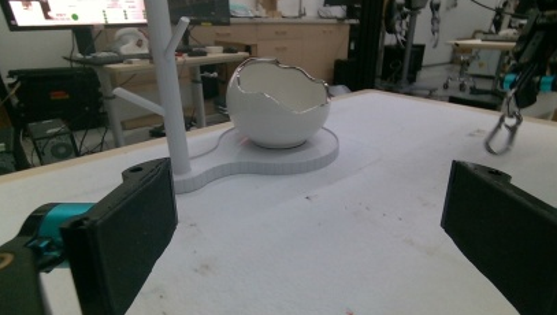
Along the optical axis, pixel x=461, y=6 lies beyond pixel x=32, y=33 by 1.86 m.
From the lens, pixel x=230, y=102 is about 0.37 m away.
Along the camera's viewing axis, pixel x=10, y=137 is 1.27 m out.
